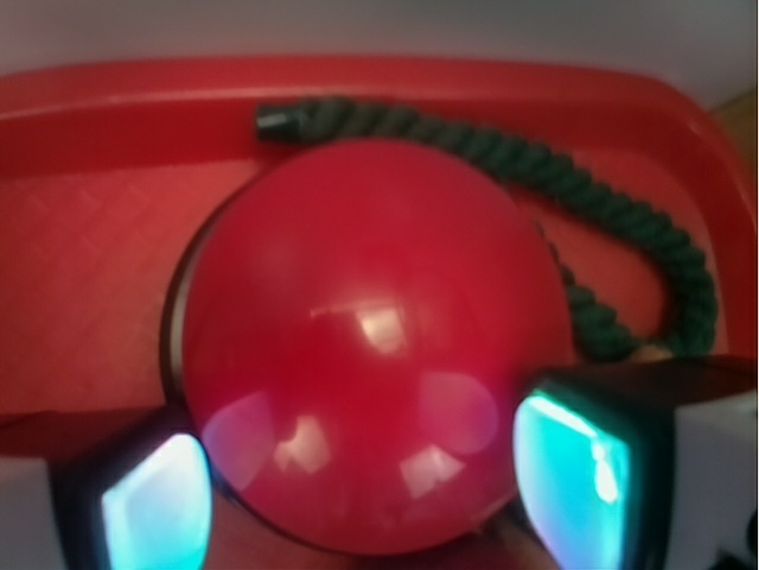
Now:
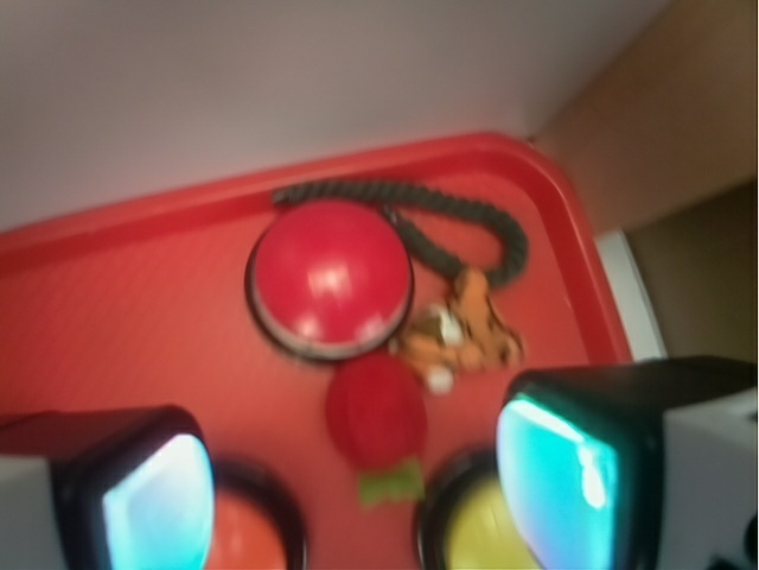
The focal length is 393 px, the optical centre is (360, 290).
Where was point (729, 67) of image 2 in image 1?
out of view
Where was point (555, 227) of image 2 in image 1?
[740, 272]
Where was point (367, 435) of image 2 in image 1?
out of view
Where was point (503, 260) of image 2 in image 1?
[670, 322]
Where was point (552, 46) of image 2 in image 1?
out of view
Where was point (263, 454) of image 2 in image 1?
out of view
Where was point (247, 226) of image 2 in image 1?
[194, 178]
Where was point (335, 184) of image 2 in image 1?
[402, 115]
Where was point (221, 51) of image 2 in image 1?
out of view
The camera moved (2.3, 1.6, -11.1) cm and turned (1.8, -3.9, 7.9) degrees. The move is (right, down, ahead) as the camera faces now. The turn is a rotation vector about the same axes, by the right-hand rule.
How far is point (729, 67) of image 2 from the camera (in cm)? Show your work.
Match in image 1: out of view, so can't triangulate
Estimated depth ≈ 12.7 cm
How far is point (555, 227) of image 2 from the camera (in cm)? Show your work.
Match in image 1: (740, 272)
Lens distortion: too large to triangulate
Estimated depth ≈ 22.4 cm
